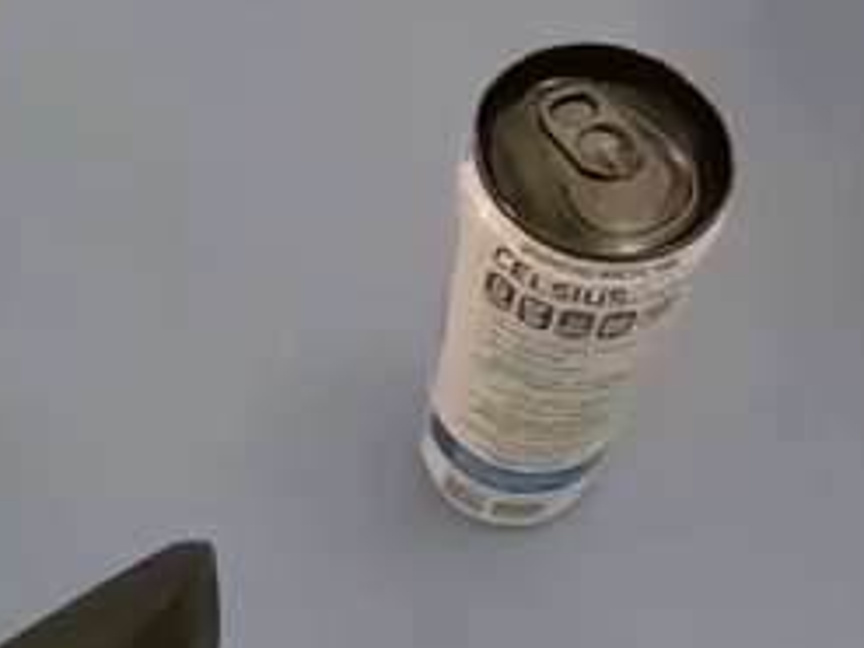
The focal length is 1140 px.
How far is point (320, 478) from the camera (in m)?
0.353
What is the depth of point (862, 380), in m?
0.390
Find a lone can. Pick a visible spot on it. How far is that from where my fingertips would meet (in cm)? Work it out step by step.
Where the fingertips would meet: pixel (596, 598), depth ≈ 10.9 cm
Lone can: pixel (575, 288), depth ≈ 23.0 cm
Ahead = object depth - fingertip depth = 23.0 - 10.9 = 12.1 cm
Right of the fingertips ≈ 0.8 cm
Down from the fingertips ≈ -4.2 cm
Total distance = √(ahead² + right² + down²) = √(12.1² + 0.8² + (-4.2)²) = 12.8 cm
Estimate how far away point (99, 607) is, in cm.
8.7
